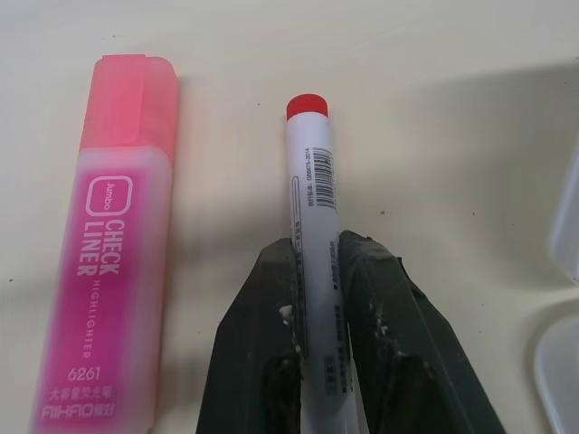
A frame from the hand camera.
the red marker near <312, 180> to the point at <238, 236> dist: 2.7 centimeters
the pink highlighter near <113, 253> range from camera: 8.7 centimeters
estimated depth of the red marker near <312, 180>: 10.2 centimeters
the point at <545, 313> distance from lens: 9.8 centimeters
the point at <147, 263> z-depth: 8.8 centimeters
viewer distance to the point at <238, 250>: 10.3 centimeters
